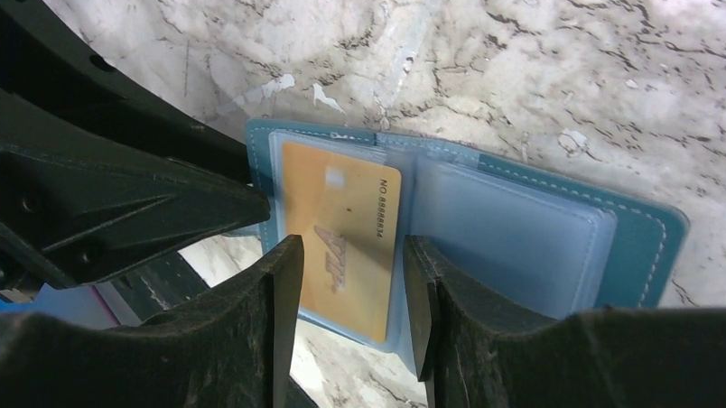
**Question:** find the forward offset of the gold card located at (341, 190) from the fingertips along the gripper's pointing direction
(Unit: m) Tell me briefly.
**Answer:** Around 0.019 m to go.

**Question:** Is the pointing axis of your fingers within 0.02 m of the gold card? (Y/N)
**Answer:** Y

